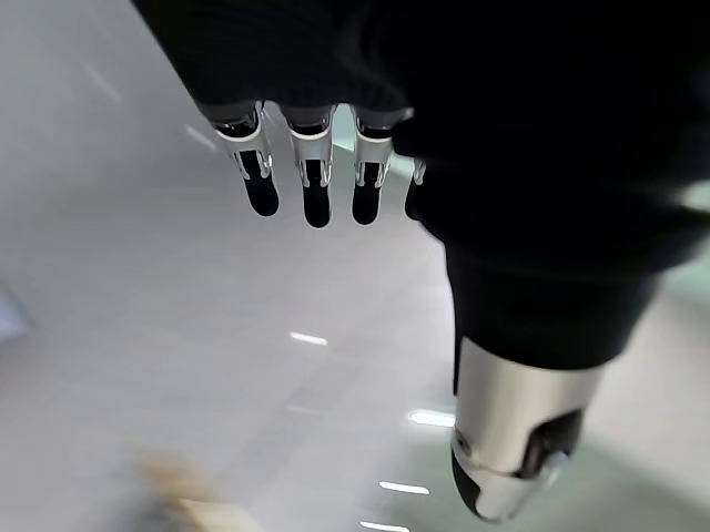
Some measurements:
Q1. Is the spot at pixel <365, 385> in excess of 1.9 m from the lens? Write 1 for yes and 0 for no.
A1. 0

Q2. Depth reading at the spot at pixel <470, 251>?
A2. Around 0.073 m

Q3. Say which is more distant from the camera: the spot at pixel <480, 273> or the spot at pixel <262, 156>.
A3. The spot at pixel <262, 156>

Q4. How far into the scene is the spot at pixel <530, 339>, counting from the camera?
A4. Around 0.080 m

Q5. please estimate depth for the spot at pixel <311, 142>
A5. Around 0.165 m

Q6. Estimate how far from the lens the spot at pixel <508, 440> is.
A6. Around 0.141 m

